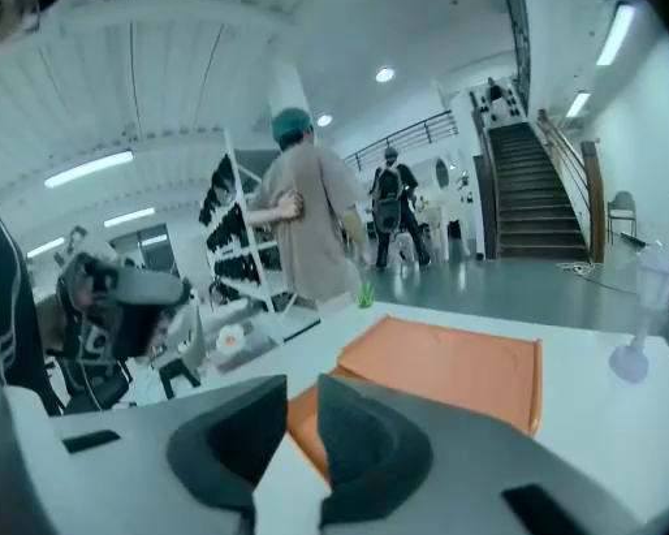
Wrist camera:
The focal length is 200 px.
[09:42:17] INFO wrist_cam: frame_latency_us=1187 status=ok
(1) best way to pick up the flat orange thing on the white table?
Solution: Grip it by a raised edge
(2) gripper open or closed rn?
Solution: The gripper is partly open, with a gap between the fingers.
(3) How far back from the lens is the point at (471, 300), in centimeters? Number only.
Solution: 161
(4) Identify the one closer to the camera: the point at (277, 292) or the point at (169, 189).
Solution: point at (277, 292)
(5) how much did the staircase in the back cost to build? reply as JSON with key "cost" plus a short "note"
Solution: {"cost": null, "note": "can't tell from a photo"}
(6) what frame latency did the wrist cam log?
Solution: 1187 µs
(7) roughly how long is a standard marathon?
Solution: About 42.2 km
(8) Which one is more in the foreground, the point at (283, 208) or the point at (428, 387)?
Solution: point at (428, 387)
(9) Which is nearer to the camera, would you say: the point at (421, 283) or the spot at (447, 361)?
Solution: spot at (447, 361)
